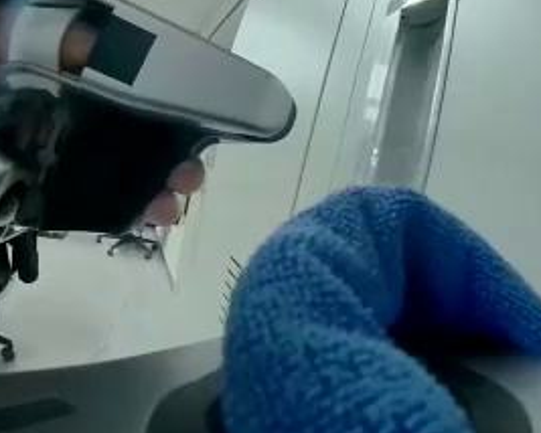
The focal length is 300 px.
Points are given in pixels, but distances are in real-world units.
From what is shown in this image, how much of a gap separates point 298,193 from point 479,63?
11.7 cm

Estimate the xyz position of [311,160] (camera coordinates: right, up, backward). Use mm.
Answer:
(22, 31, -168)

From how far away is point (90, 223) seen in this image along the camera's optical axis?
0.429ft

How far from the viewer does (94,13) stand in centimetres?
8.2

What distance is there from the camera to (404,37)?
11.0cm

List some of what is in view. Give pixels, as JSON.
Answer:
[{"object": "cloth", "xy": [359, 421]}]

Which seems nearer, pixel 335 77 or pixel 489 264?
pixel 489 264

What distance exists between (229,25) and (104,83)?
3902mm

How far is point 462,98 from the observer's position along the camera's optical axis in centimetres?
8.5

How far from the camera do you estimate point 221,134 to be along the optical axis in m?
0.116

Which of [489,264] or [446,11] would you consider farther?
[446,11]

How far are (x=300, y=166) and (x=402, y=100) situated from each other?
0.256 ft

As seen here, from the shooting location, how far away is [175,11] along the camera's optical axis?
363.6cm

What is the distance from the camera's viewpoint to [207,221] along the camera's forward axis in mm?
343

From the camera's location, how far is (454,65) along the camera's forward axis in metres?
0.088

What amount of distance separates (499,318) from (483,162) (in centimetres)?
4.7

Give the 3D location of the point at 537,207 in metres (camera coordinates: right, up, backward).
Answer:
(0.070, 0.000, -0.062)

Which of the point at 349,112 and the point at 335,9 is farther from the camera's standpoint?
the point at 335,9
